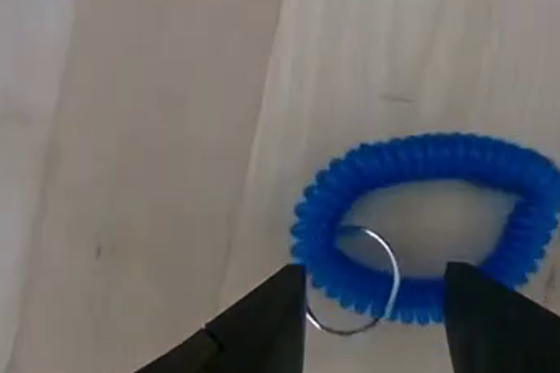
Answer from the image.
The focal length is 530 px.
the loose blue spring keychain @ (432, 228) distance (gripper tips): 2.0cm
